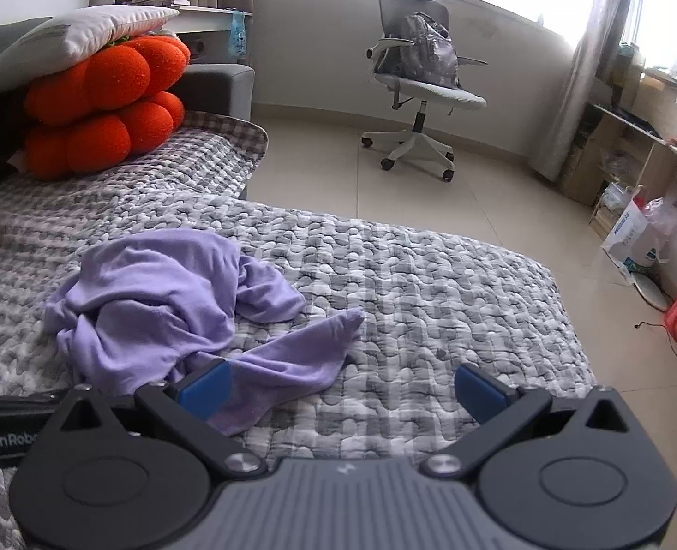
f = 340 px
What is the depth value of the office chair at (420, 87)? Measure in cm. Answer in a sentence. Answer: The distance between the lens and the office chair at (420, 87) is 139.6 cm.
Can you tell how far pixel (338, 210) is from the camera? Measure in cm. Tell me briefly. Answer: The z-distance from the camera to pixel (338, 210) is 130.8 cm.
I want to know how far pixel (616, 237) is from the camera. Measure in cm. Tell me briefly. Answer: The photo places pixel (616, 237) at a depth of 138.9 cm.
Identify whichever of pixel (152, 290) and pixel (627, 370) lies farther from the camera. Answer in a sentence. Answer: Out of pixel (152, 290) and pixel (627, 370), the one further from the camera is pixel (627, 370).
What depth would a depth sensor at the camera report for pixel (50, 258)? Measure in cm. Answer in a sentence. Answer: In this image, the depth of pixel (50, 258) is roughly 33.2 cm.
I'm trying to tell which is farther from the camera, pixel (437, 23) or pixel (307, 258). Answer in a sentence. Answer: Checking pixel (437, 23) against pixel (307, 258), the farther from the camera turns out to be pixel (437, 23).
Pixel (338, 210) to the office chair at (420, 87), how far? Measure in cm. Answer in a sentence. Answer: The direct distance between pixel (338, 210) and the office chair at (420, 87) works out to 73.2 cm.
